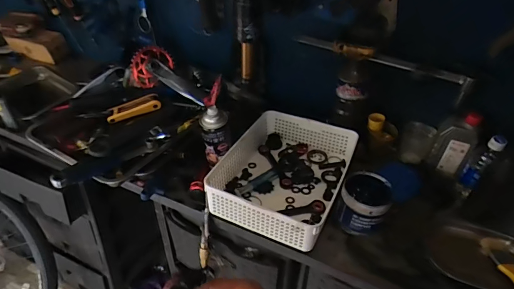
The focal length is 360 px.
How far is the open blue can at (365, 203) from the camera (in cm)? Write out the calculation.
Edge pixels: (365, 171), (365, 234)
True size parallel to the image plane ≈ 13.2 cm
Size in pixels = 234 − 171 = 63 px
Distance from the camera = focal length × true size ÷ size in pixels = 360 × 13.2 ÷ 63 = 75.4 cm
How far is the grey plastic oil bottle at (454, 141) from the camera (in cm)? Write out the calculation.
Edge pixels: (475, 112), (441, 173)
True size parallel to the image plane ≈ 16.1 cm
Size in pixels = √((475 − 441)² + (173 − 112)²) = 70 px
Distance from the camera = focal length × true size ÷ size in pixels = 360 × 16.1 ÷ 70 = 82.8 cm
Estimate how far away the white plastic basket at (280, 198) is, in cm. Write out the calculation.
Edge pixels: (299, 117), (252, 232)
True size parallel to the image plane ≈ 27.7 cm
Size in pixels = √((299 − 252)² + (232 − 117)²) = 124 px
Distance from the camera = focal length × true size ÷ size in pixels = 360 × 27.7 ÷ 124 = 80.4 cm
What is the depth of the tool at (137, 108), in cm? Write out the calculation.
Edge pixels: (106, 118), (160, 101)
True size parallel to the image plane ≈ 14.0 cm
Size in pixels = √((160 − 106)² + (118 − 101)²) = 57 px
Distance from the camera = focal length × true size ÷ size in pixels = 360 × 14.0 ÷ 57 = 88.4 cm
